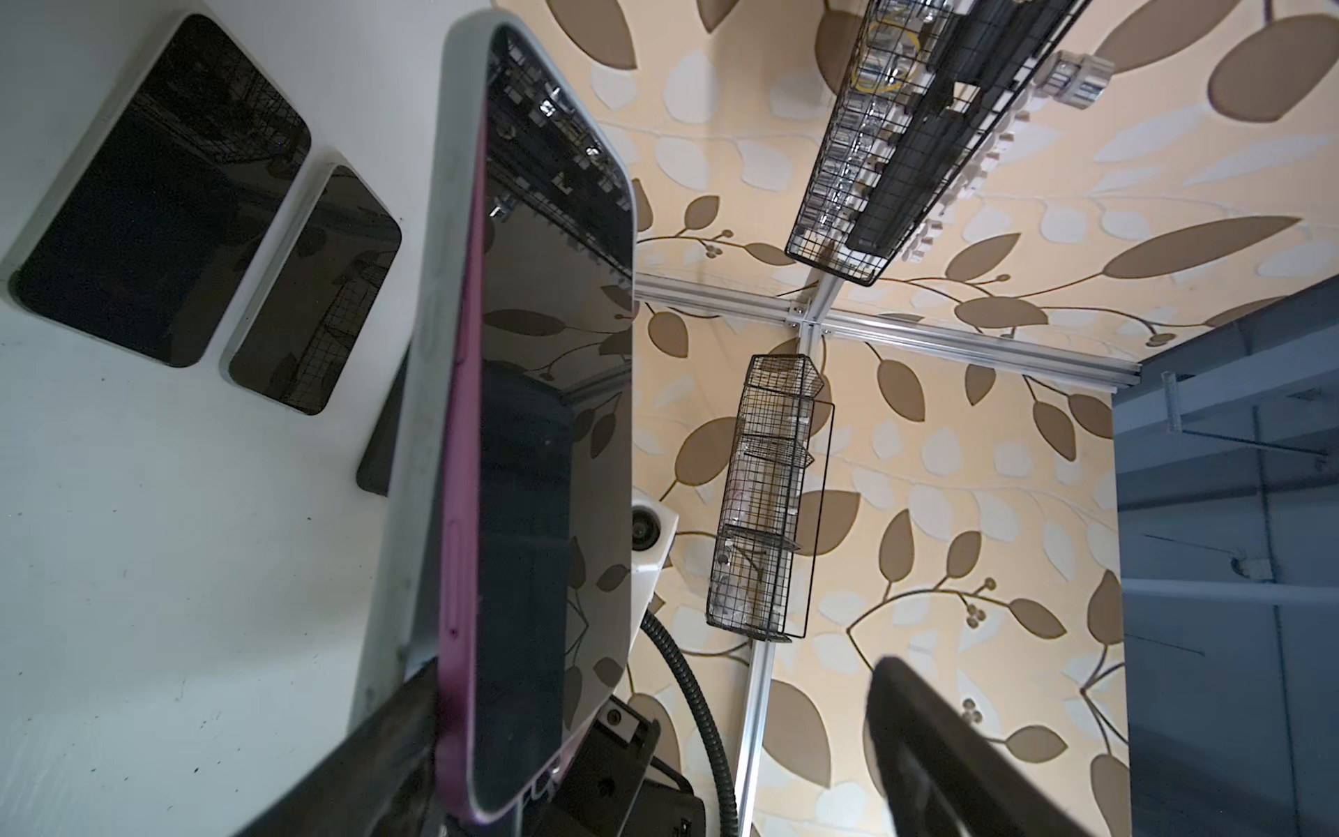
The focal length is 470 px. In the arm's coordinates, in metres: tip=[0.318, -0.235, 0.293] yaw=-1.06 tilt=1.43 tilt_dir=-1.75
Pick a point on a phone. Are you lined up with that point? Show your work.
Phone: at (485, 463)
Where the gripper would land if it went straight down: (509, 656)
Offset right in the picture ≈ 0.031 m (as if seen from straight overhead; perspective puts the point's pixel left of the landing spot)
Offset up in the picture ≈ 0.020 m
Picture right, in the arm's axes = (cos(yaw), sin(yaw)) = (cos(-1.06), sin(-1.06)) = (0.489, -0.872)
Picture up, in the arm's axes = (-sin(yaw), cos(yaw)) = (0.872, 0.489)
Move = offset right * picture right + offset up * picture up = 0.031 * (0.489, -0.872) + 0.020 * (0.872, 0.489) = (0.033, -0.017) m
Target = tip + move = (0.318, -0.235) + (0.033, -0.017) = (0.351, -0.252) m
Distance to move = sqrt(0.033^2 + (-0.017)^2) = 0.037 m
Lined up (within 0.02 m)? 0.037 >= 0.02, so no
